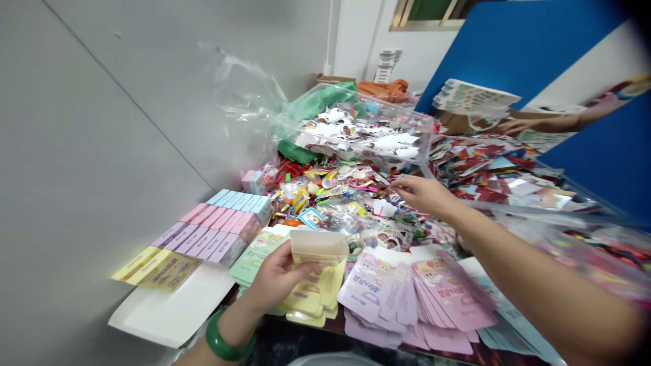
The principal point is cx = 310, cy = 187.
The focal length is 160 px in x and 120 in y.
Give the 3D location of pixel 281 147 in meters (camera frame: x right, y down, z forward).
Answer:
(-0.121, -0.219, 0.665)

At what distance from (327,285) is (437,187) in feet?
0.941

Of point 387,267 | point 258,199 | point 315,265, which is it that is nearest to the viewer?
point 315,265

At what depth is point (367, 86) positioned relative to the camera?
53.87 inches

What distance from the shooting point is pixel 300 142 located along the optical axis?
56.5cm

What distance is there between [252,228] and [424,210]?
347 mm

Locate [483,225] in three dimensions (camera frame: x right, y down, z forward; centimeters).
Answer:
(23.9, 7.0, 22.0)

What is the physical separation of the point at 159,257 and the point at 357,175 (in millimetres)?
481

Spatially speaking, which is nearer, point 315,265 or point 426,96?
point 315,265

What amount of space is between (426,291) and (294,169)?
1.762 ft

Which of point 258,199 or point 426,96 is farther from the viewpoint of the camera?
point 426,96

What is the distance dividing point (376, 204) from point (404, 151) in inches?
8.68

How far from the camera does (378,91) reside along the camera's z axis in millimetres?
1311

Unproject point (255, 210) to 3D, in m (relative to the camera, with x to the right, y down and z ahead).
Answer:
(-0.128, 0.069, 0.366)

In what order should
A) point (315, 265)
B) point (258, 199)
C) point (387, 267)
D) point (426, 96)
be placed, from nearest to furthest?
point (315, 265), point (387, 267), point (258, 199), point (426, 96)

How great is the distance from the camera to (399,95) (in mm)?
1228

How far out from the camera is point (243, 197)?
0.403 meters

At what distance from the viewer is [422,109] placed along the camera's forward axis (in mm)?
981

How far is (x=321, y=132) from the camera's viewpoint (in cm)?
54.6

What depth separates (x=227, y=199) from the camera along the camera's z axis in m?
0.397

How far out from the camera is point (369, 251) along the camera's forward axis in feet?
1.056

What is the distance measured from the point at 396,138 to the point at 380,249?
425 mm

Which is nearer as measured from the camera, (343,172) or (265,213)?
(265,213)
